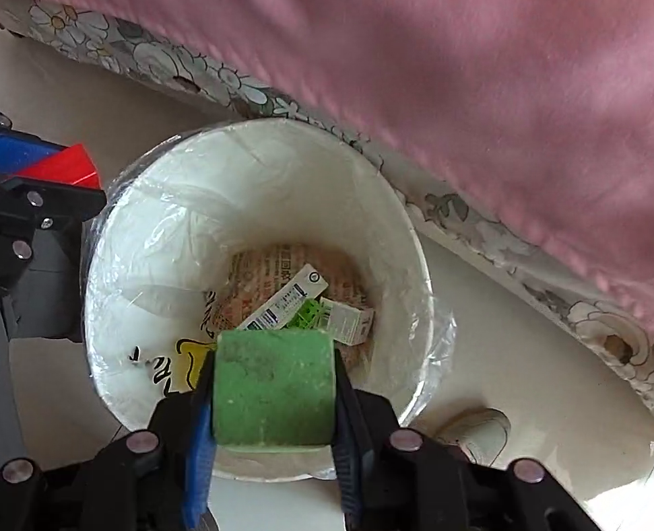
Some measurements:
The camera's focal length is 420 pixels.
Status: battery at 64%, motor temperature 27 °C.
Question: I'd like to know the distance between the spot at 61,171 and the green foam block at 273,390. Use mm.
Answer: 129 mm.

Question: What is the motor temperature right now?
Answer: The motor temperature is 27 °C.

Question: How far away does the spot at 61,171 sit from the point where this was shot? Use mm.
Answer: 143 mm.

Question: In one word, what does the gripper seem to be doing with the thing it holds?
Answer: Discarding

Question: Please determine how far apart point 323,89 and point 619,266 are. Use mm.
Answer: 137 mm.

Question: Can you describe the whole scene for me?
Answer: A black gripper holds a green block over a round white bin lined with clear plastic, which has some packaging inside. Pink fabric with a patterned border hangs across the upper right. The floor is pale, and the tip of a shoe shows near the bottom right.

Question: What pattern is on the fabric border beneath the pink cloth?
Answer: A floral print

